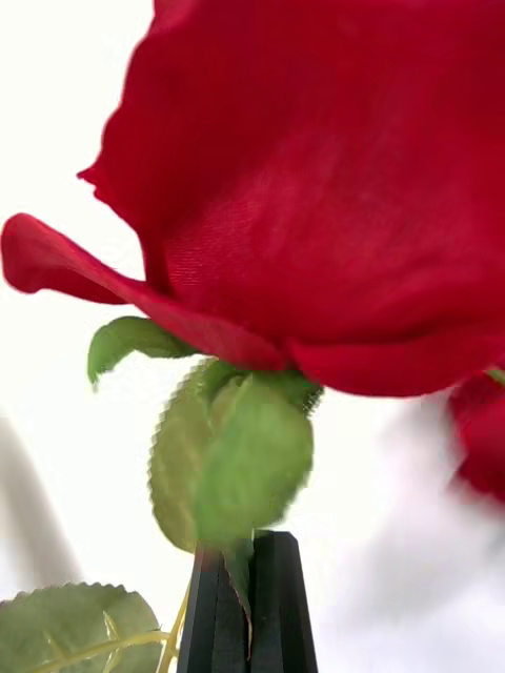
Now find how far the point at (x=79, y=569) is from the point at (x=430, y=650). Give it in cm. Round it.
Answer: 15
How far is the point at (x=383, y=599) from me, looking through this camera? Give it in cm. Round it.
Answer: 17
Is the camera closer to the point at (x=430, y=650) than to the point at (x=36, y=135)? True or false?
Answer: True
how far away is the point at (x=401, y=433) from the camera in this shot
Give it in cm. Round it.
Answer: 18
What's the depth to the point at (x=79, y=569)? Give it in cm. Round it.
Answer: 17
